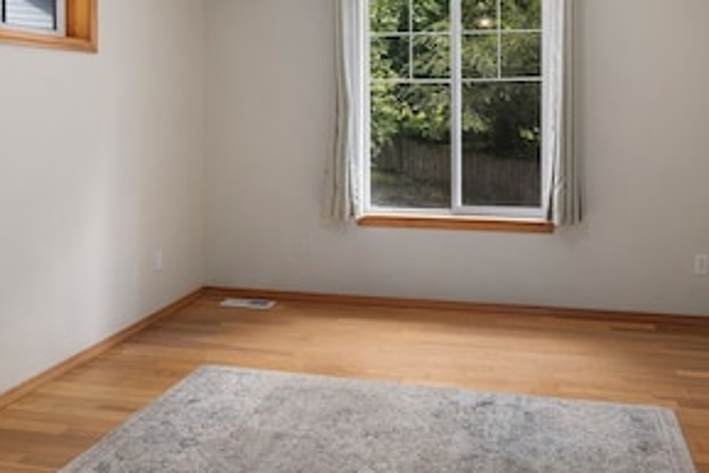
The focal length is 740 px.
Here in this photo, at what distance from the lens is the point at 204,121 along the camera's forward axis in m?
5.13

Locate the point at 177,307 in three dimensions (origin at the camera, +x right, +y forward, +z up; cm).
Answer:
(-115, 490, -44)

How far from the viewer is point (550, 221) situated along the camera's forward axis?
461 cm

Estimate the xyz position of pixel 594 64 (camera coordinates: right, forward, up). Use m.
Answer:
(1.49, 4.45, 1.07)

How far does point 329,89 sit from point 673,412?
2.84 metres

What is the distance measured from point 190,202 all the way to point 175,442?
2.31m

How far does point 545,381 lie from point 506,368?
0.23 meters

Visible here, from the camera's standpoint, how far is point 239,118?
5.09 m

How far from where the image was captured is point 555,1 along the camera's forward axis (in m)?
4.47

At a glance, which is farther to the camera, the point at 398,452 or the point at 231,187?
the point at 231,187

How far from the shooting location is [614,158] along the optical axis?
4511mm

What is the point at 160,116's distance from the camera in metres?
4.55

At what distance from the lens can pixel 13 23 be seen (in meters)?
3.42

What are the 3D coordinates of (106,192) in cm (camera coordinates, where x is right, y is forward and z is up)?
(-136, 405, 26)

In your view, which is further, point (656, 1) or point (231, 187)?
point (231, 187)

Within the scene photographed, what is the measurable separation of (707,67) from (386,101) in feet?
6.55

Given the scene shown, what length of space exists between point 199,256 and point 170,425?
2.17 m

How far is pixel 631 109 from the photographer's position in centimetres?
444

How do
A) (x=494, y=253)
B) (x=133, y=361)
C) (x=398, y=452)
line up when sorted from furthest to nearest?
(x=494, y=253) → (x=133, y=361) → (x=398, y=452)

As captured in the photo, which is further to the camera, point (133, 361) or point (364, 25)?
point (364, 25)

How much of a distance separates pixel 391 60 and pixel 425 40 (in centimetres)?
27

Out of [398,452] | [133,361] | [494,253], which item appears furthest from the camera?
[494,253]

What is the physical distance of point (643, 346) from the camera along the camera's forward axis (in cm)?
415
